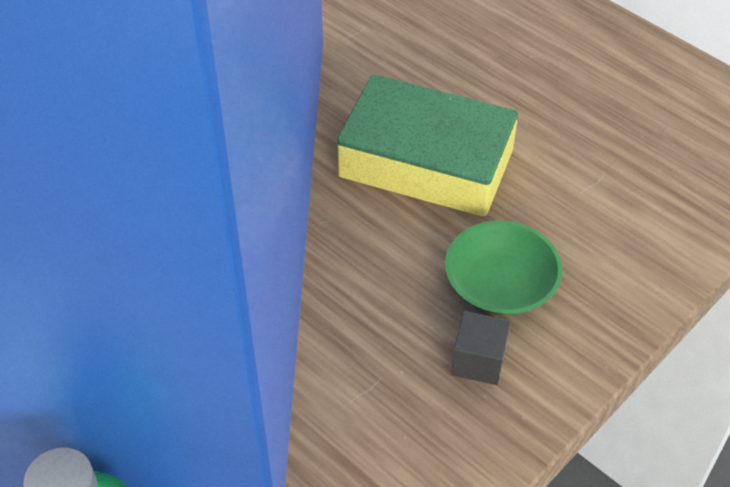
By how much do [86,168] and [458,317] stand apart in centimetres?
39.4

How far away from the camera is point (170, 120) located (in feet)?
1.24

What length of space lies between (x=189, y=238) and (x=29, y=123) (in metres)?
0.08

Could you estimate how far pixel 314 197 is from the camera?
81.5 cm

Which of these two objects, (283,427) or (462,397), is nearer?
(283,427)

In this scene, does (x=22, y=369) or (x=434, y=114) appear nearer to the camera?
(x=22, y=369)

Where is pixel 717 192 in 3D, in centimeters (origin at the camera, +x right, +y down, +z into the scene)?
(25.5, -3.7, 81.8)

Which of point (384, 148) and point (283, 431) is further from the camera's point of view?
point (384, 148)

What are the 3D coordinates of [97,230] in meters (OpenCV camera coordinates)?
(-0.100, -0.005, 0.424)

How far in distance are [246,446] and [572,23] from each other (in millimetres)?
527

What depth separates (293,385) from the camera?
710mm

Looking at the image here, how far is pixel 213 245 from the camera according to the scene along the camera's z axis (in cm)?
42.8

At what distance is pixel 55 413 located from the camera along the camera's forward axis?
20.94 inches

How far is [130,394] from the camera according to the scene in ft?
1.69

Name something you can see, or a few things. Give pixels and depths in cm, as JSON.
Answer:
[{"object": "sponge", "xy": [426, 144], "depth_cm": 79.3}]

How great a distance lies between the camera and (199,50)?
355mm

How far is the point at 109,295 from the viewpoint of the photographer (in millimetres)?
456

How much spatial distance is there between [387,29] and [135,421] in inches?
19.27
